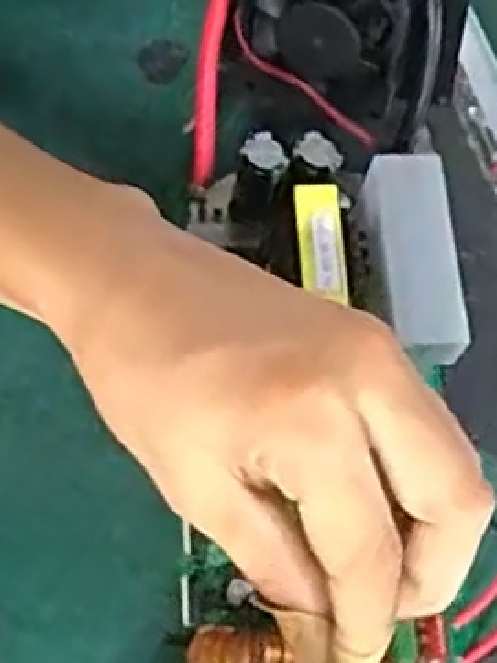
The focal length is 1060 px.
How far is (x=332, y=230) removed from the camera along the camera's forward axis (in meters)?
0.358

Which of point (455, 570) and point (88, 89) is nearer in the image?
point (455, 570)

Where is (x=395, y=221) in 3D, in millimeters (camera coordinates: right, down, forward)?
(49, -37, 356)

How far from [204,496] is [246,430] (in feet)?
0.100

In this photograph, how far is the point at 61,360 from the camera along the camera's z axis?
40.0cm

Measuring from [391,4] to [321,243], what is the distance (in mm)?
89

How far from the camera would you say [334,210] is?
360 millimetres

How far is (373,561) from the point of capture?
27.2 cm

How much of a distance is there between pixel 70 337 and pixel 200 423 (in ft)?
0.169

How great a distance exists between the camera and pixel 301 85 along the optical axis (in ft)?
1.307

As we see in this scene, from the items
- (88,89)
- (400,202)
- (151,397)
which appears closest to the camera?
(151,397)

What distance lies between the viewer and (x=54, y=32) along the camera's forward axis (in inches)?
17.77

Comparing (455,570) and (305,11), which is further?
(305,11)

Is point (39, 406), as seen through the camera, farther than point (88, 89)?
No

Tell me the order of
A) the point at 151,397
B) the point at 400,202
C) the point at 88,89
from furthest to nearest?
1. the point at 88,89
2. the point at 400,202
3. the point at 151,397

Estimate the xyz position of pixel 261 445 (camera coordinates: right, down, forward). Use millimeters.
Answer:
(3, 28, 265)

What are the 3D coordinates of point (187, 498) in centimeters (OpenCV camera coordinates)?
(-1.6, 4.4, 28.9)

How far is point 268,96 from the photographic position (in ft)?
1.382

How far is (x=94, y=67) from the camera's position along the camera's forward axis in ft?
1.450

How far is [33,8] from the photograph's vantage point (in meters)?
0.454

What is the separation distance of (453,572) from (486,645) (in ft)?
0.281

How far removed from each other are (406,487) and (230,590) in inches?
4.30

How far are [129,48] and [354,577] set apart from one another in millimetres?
267
